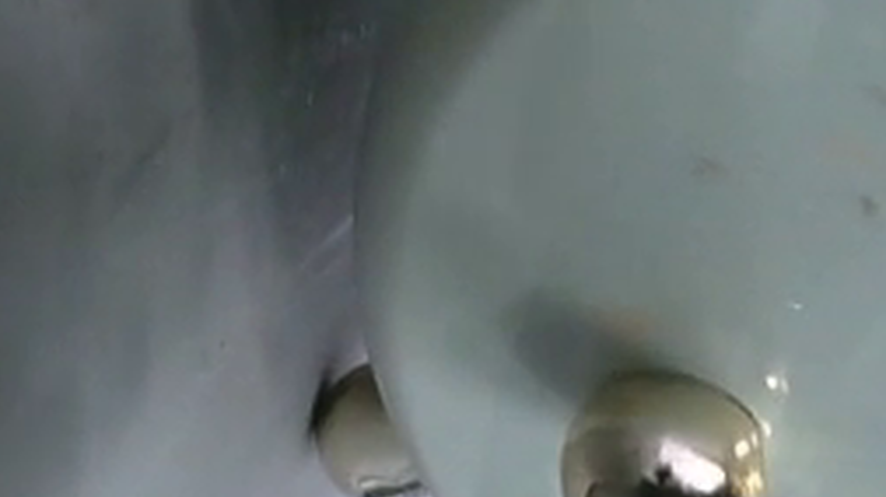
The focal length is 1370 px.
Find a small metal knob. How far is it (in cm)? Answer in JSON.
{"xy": [663, 449], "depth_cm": 14.8}
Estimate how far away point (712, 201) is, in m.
0.12
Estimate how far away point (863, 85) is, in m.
0.11
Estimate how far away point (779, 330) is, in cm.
13.7
